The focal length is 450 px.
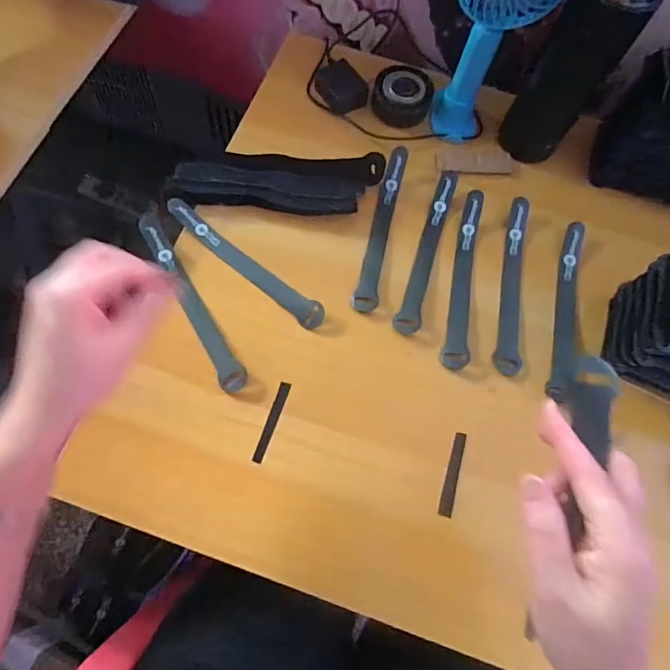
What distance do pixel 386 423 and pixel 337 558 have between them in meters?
0.12

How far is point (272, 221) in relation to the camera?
48.9 centimetres

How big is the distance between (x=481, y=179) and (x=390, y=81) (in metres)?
0.17

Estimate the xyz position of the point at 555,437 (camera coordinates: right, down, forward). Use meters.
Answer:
(0.122, 0.056, 0.260)

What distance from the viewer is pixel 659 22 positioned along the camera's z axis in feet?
1.69

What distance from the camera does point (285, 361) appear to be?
1.417 feet

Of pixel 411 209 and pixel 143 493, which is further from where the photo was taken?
pixel 411 209

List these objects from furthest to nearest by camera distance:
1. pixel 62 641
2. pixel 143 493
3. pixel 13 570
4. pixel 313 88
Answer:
pixel 62 641 → pixel 313 88 → pixel 143 493 → pixel 13 570

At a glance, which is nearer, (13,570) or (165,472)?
(13,570)

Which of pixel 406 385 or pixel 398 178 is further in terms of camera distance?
pixel 398 178

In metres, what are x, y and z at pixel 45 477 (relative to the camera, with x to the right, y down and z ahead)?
(-0.183, 0.090, 0.285)

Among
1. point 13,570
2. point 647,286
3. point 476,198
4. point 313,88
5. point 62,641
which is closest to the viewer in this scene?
point 13,570

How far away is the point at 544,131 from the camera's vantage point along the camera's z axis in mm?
522

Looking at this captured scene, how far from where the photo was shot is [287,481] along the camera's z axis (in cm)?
39.4

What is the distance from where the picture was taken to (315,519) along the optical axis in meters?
0.39

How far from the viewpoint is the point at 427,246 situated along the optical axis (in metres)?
0.48

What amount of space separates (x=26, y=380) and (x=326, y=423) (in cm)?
23.7

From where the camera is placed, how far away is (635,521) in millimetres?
245

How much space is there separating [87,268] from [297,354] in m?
0.21

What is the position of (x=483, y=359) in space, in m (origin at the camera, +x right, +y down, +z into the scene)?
(0.141, 0.023, 0.439)

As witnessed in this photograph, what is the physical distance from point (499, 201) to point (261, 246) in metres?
0.27

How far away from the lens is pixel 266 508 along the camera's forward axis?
38.2cm

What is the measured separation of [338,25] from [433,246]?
368 mm
